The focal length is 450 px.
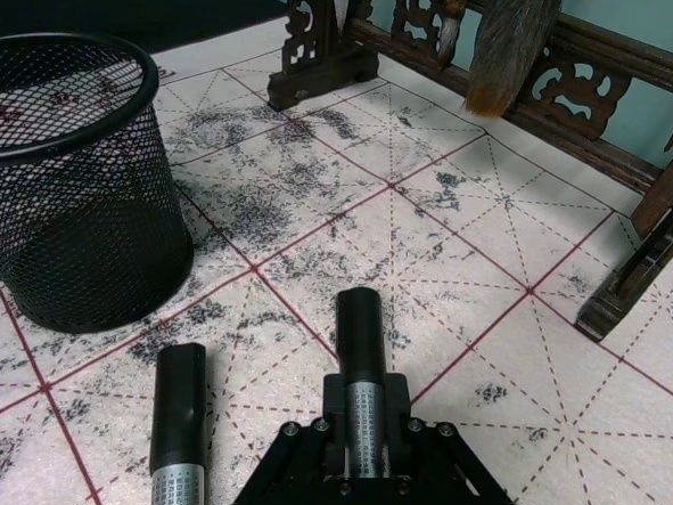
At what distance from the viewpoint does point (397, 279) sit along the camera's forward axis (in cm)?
22.8

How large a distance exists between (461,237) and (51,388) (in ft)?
0.68

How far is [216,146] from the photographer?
0.972ft

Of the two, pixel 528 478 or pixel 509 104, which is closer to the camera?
pixel 528 478

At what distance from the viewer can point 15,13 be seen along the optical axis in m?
0.42

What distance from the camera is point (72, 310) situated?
19.0 centimetres

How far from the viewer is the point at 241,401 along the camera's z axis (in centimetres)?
18.4

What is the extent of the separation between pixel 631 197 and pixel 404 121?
0.522 feet

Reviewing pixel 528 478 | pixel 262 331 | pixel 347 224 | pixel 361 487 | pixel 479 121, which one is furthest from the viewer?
pixel 479 121

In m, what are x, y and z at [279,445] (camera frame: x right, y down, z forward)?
(-0.017, 0.057, 0.134)

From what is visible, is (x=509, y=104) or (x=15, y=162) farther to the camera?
(x=509, y=104)

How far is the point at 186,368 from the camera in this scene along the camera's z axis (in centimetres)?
17.1

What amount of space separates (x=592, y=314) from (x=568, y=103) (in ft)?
0.35

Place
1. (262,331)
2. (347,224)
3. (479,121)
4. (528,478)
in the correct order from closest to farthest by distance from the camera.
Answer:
(528,478) < (262,331) < (347,224) < (479,121)

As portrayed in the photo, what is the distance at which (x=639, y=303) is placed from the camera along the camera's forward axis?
0.23 meters

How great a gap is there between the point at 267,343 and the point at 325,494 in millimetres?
98

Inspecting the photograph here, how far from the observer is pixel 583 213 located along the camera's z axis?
270 mm

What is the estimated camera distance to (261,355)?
0.648 feet

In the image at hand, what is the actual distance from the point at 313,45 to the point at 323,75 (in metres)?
0.02

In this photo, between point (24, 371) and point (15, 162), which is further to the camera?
point (24, 371)

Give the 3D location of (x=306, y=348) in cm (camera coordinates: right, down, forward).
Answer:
(-1.3, 4.3, 20.1)

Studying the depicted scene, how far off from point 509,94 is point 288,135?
0.15 metres

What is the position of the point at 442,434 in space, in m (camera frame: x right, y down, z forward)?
(0.032, 0.056, 0.137)
